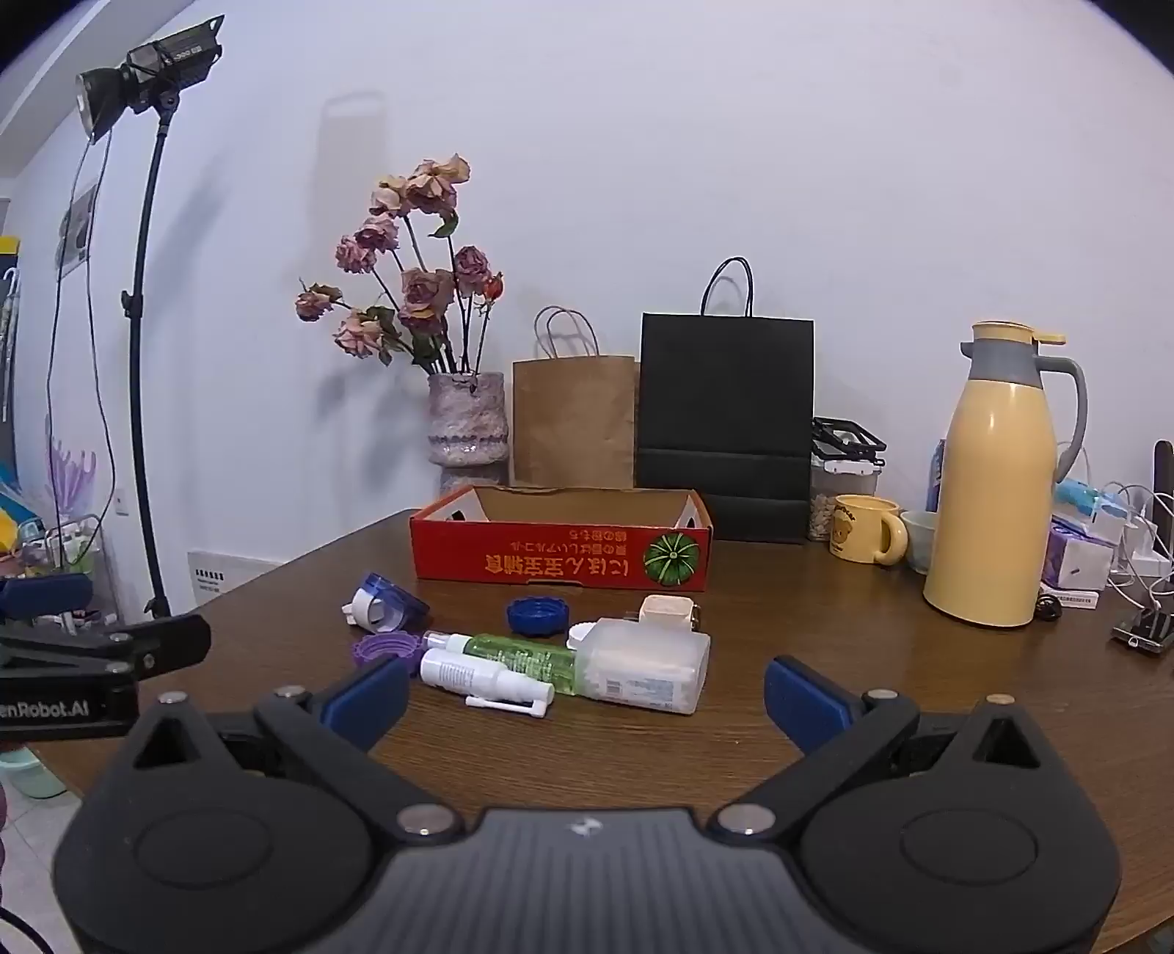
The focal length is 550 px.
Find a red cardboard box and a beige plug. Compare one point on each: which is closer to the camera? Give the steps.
Red cardboard box: at (562, 551), depth ≈ 57.4 cm
Beige plug: at (666, 610), depth ≈ 44.6 cm
Depths: 44.6 < 57.4
Closer to the camera: beige plug
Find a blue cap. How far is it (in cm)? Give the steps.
Location: (538, 615)
Edge pixels: (505, 616), (569, 616)
Size in the image = 569 - 505 = 64 px
True size ≈ 5.5 cm
Depth = focal length × true size / size in the image = 550 × 5.5 / 64 = 47.3 cm
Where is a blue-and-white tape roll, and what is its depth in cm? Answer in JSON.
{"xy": [386, 602], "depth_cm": 44.9}
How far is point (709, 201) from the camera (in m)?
0.767
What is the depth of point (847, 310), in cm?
76.8
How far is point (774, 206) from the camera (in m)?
0.747
